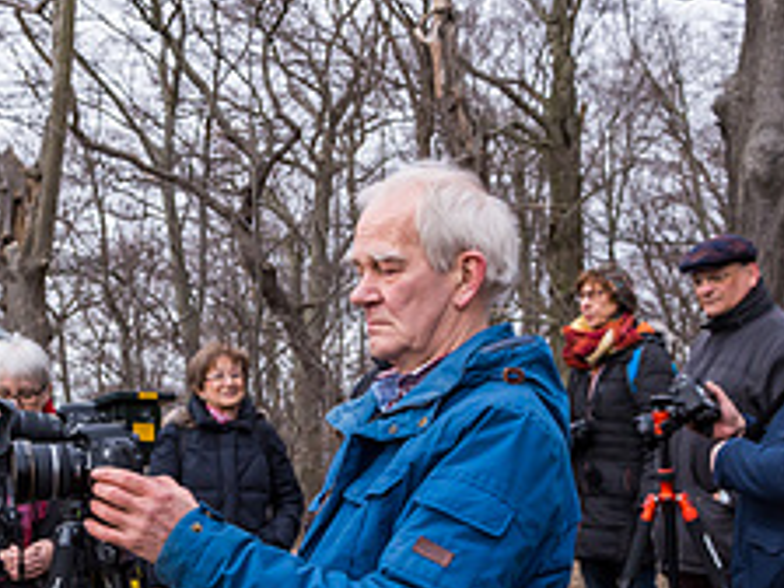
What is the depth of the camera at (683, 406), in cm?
315.2
